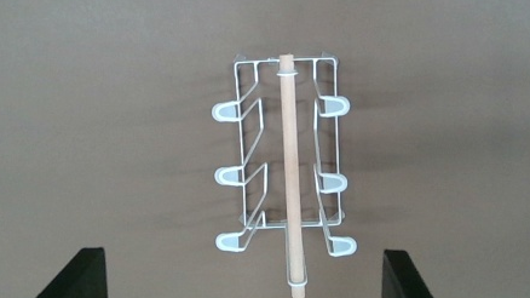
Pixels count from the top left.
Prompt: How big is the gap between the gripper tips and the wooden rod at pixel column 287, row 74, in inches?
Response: 11.6

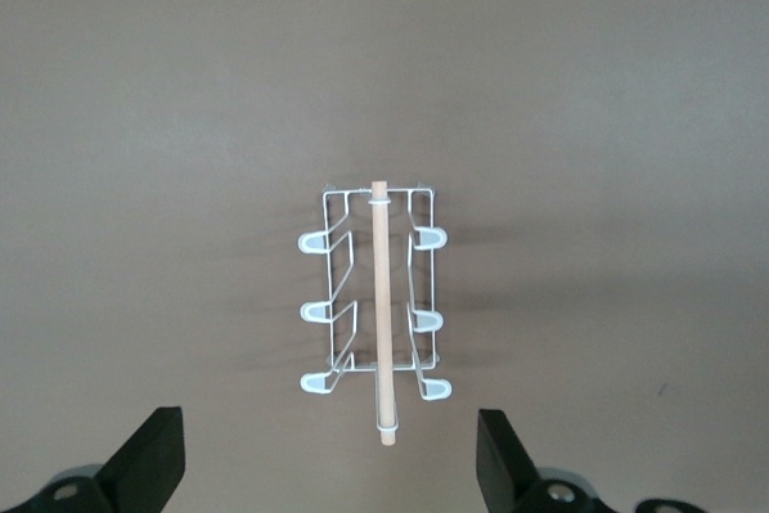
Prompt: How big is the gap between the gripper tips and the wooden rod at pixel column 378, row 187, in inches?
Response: 11.7

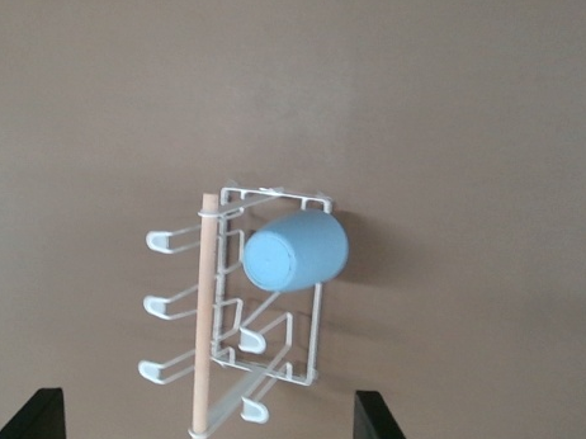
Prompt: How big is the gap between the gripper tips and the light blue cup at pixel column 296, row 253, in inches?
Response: 10.5

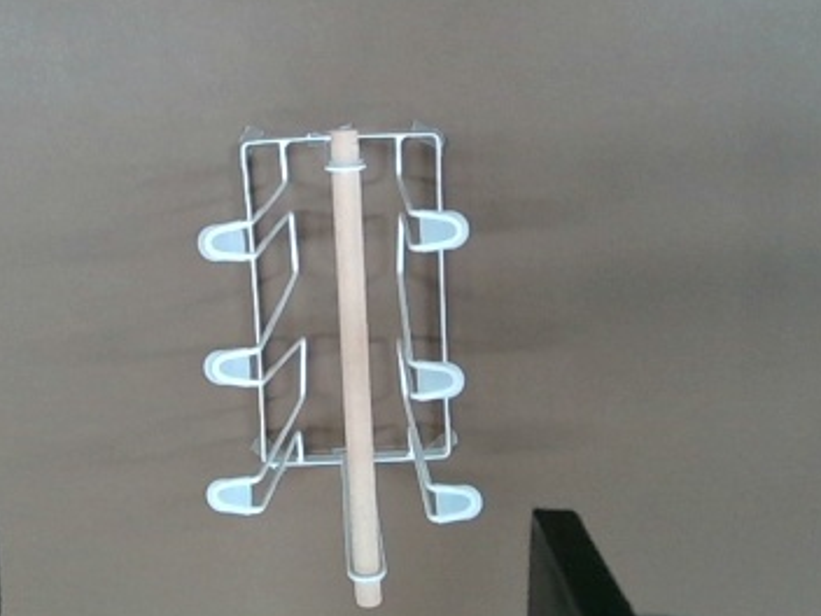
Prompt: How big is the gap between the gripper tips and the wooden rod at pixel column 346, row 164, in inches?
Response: 11.3

